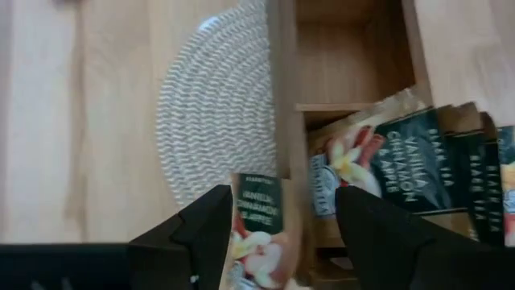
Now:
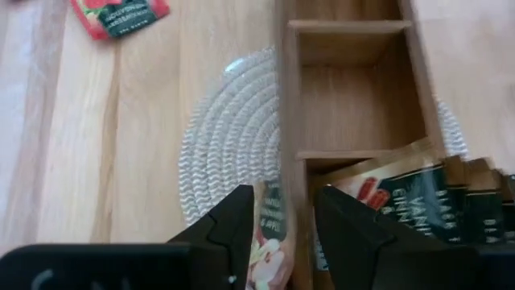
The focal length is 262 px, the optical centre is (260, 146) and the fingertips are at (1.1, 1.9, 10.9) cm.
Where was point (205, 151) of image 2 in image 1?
[183, 112]
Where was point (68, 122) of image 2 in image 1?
[29, 87]
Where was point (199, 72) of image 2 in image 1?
[172, 30]
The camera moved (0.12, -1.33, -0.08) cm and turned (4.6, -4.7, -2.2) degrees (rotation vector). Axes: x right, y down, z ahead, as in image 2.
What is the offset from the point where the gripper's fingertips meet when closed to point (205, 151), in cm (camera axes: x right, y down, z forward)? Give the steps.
In image 1: (183, 112)
Lens distortion: small
With the camera's turn undone = (183, 112) rotated by (-4.6, 4.7, 2.2) degrees = (207, 131)
Shift in y = 131 - 151 = -20 px
Pixels from centre = 131 - 146 = -15 px
Depth = (focal length * move down - pixels from centre * move ahead) / shift = (262 * (-1.33) - (-15) * (-0.08)) / (-20) = (-348.46 - 1.2) / (-20) = -349.66 / (-20) = 17.5 cm
Right of the camera = (x - centre x) * depth / focal length = (205 - 260) * 17.5 / 262 = -3.7 cm
Down from the camera = (y - centre y) * depth / focal length = (151 - 146) * 17.5 / 262 = 0.3 cm
Offset = (right, down, depth) - fingertips = (-3.7, 0.3, 17.5) - (1.1, 1.9, 10.9) = (-4.8, -1.6, 6.6) cm
Between the fingers? no
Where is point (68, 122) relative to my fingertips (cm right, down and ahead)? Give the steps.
In image 1: (29, 87)
Lens distortion: small
With the camera's turn undone = (29, 87) rotated by (-4.6, 4.7, 2.2) degrees = (70, 104)
Shift in y = 104 - 122 = -18 px
Pixels from centre = 104 - 146 = -42 px
Depth = (focal length * move down - pixels from centre * move ahead) / shift = (262 * (-1.33) - (-42) * (-0.08)) / (-18) = (-348.46 - 3.36) / (-18) = -351.82 / (-18) = 19.5 cm
Right of the camera ~ -14.5 cm
Down from the camera ~ -1.8 cm
Offset = (right, down, depth) - fingertips = (-14.5, -1.8, 19.5) - (1.1, 1.9, 10.9) = (-15.6, -3.7, 8.6) cm
Between the fingers? no
